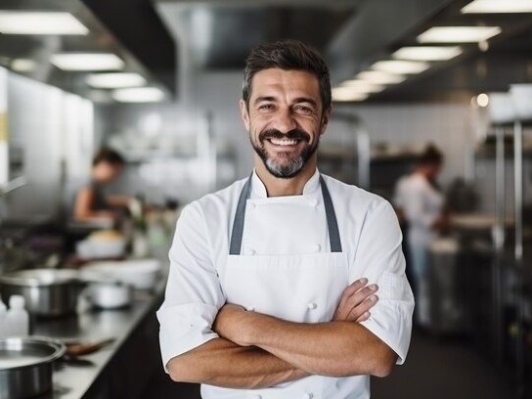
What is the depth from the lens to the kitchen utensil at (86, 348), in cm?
248.2
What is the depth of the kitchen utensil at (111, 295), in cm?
326.2
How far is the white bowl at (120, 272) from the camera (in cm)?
361.1
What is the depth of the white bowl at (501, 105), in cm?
471.5
